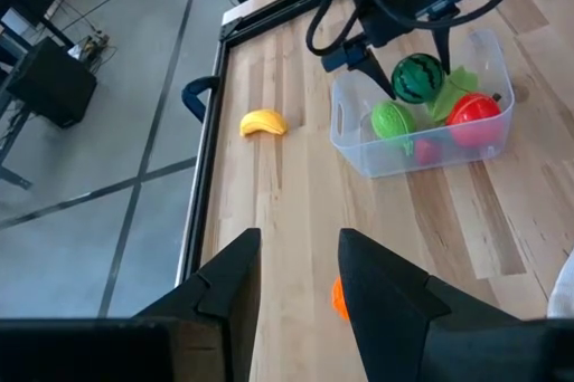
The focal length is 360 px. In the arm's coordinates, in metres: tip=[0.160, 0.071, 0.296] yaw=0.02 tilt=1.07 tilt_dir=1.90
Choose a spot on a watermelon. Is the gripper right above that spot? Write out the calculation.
Watermelon: at (419, 75)
Going straight down, the gripper lands: below the picture
Offset right in the picture ≈ 0.059 m
Offset up in the picture ≈ 0.312 m
Picture right, in the arm's axes = (cos(yaw), sin(yaw)) = (cos(0.02), sin(0.02)) = (1.000, 0.020)
Picture up, in the arm's axes = (-sin(yaw), cos(yaw)) = (-0.020, 1.000)
Move = offset right · picture right + offset up · picture up = 0.059 · (1.000, 0.020) + 0.312 · (-0.020, 1.000) = (0.053, 0.313) m
Target = tip + move = (0.160, 0.071) + (0.053, 0.313) = (0.213, 0.384) m
Length of the move = √(0.053² + 0.313²) = 0.317 m
Lined up (within 0.02 m)? 0.317 ≥ 0.02, so no
